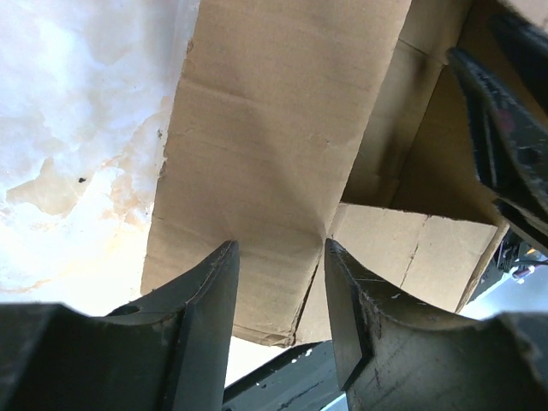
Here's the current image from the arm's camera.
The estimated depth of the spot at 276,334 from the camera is 165 millimeters.
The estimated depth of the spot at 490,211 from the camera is 235 millimeters.
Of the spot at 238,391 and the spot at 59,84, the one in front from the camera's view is the spot at 59,84.
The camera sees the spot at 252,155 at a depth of 140 millimeters.
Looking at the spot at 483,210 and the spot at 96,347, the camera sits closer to the spot at 96,347.
